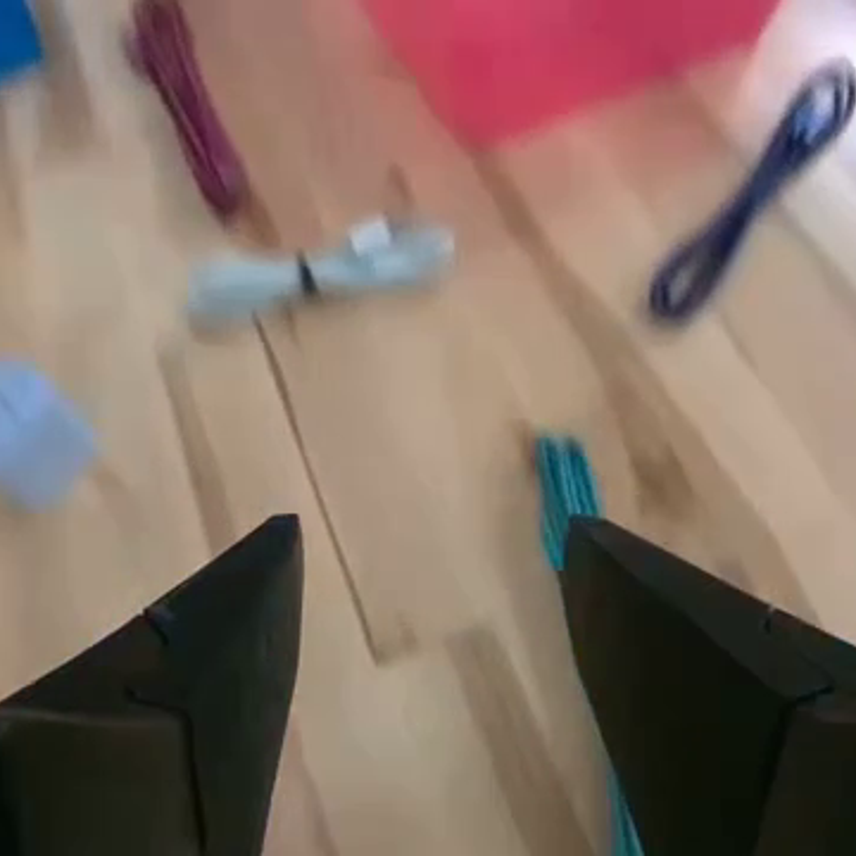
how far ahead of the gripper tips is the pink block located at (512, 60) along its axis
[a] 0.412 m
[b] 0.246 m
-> b
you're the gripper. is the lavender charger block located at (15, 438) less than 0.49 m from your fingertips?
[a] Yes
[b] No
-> a
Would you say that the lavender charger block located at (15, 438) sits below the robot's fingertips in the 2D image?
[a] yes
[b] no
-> b
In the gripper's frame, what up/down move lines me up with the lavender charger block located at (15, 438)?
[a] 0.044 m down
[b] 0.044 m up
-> a
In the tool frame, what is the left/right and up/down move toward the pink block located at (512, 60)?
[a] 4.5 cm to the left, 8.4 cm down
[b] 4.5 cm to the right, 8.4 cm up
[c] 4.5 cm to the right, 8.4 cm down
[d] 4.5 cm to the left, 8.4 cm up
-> b
